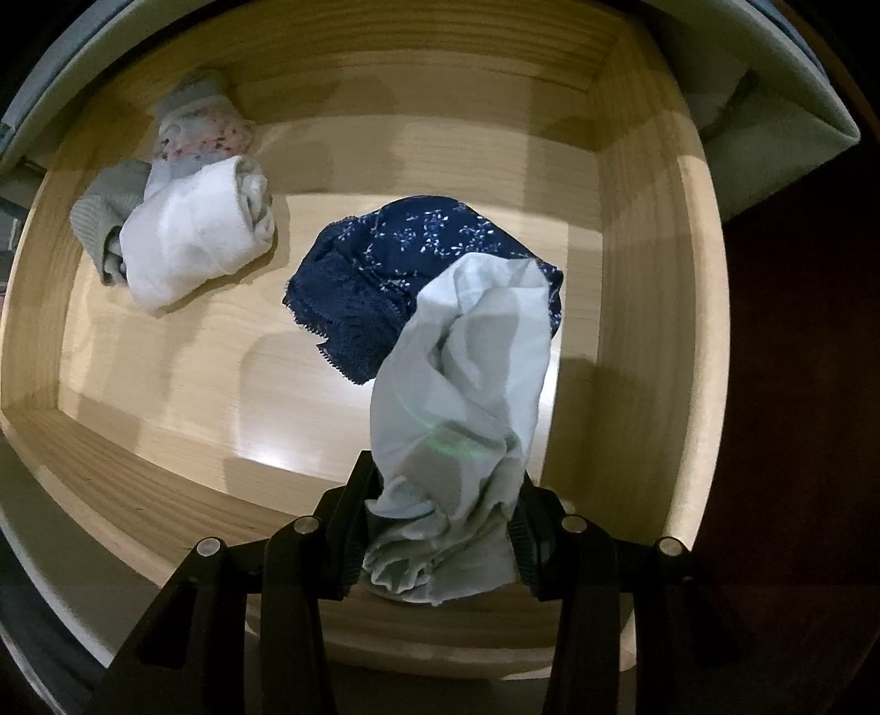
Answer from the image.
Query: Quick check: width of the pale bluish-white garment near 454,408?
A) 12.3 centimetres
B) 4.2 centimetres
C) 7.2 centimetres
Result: B
